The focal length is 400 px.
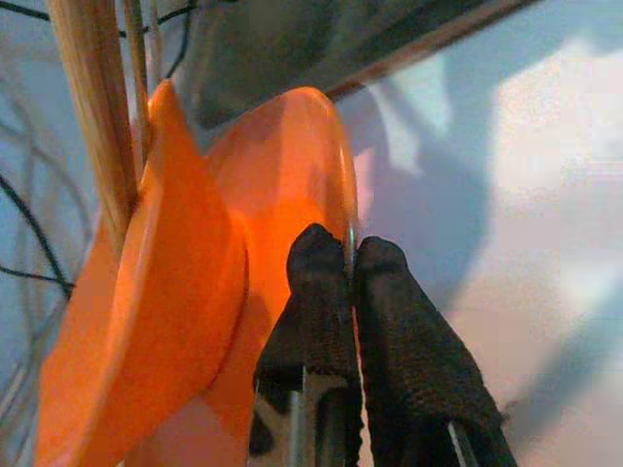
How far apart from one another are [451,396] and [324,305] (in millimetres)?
25

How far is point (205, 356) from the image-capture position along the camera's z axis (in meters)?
0.155

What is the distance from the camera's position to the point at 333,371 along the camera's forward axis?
0.197 ft

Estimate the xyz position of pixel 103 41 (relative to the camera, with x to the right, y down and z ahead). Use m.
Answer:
(-0.047, -0.044, 0.086)

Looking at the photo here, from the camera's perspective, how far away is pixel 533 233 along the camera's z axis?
0.108 m

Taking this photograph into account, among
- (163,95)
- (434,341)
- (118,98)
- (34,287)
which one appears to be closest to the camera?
(434,341)

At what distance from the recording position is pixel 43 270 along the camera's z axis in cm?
37.2

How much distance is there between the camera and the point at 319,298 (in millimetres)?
72

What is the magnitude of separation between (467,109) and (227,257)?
0.108 metres

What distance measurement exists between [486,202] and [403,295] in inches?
2.58

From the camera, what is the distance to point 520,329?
0.103 m

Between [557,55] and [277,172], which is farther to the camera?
[277,172]

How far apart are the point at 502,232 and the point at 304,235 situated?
0.199ft

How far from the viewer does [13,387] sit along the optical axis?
0.369m

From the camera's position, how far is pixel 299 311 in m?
0.069

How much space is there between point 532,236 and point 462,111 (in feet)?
0.168

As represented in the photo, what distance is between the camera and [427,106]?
14.4 centimetres

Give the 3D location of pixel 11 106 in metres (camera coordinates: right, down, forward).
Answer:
(-0.284, -0.125, 0.363)

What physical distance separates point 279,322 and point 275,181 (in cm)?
11.4

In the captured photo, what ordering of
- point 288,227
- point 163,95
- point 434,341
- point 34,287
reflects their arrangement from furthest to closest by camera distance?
point 34,287 → point 288,227 → point 163,95 → point 434,341

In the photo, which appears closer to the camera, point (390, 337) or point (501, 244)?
point (390, 337)

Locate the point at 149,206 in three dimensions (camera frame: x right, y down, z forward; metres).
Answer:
(-0.045, -0.009, 0.107)
